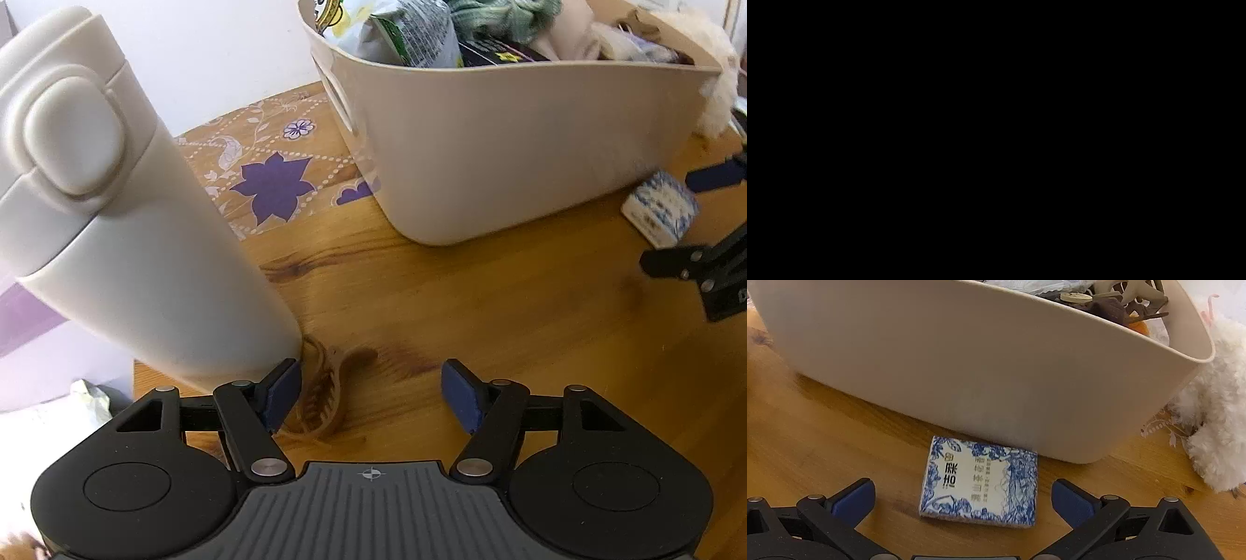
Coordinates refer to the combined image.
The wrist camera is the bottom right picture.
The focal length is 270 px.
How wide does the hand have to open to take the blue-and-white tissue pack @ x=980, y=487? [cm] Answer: 6.3
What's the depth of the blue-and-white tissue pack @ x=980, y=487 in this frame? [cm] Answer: 14.2
